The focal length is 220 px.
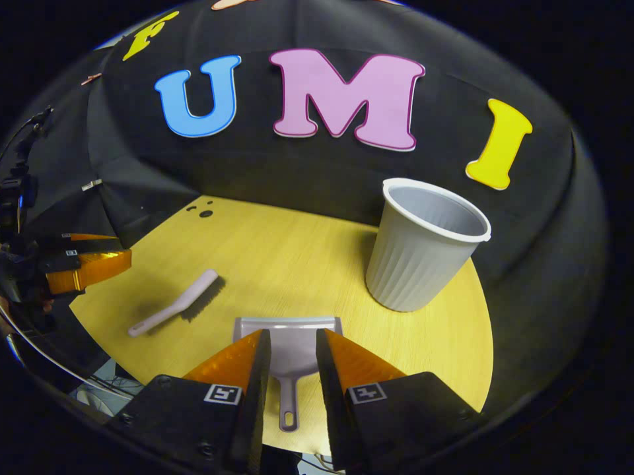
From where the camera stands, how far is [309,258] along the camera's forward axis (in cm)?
56.2

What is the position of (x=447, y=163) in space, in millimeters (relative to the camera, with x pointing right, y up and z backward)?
(342, 212, -437)

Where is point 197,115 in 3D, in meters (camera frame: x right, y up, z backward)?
(-0.337, 0.421, -0.450)

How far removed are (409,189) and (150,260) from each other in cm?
75.8

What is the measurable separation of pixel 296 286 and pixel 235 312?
0.155 meters

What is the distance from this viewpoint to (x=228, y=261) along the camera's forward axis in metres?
0.537

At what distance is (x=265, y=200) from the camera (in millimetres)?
730

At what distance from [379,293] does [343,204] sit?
35.3cm

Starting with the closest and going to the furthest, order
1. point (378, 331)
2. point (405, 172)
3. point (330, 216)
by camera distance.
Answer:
point (378, 331) → point (405, 172) → point (330, 216)

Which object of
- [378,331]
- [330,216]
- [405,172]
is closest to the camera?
[378,331]

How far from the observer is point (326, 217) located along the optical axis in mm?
740

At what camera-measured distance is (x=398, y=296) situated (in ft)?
1.268

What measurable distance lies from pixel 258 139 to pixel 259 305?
1.645 feet

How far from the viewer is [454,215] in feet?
1.302

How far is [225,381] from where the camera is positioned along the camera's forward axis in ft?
0.235

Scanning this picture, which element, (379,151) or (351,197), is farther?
(351,197)

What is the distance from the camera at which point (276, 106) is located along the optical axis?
1.417 feet

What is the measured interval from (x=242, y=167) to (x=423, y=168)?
0.542 m

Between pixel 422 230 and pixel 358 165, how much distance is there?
0.327 meters

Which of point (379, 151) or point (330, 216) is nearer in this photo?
point (379, 151)

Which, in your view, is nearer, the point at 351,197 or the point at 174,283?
the point at 174,283

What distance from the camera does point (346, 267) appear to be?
0.537 meters

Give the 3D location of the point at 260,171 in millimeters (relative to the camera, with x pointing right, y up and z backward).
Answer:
(-174, 242, -625)
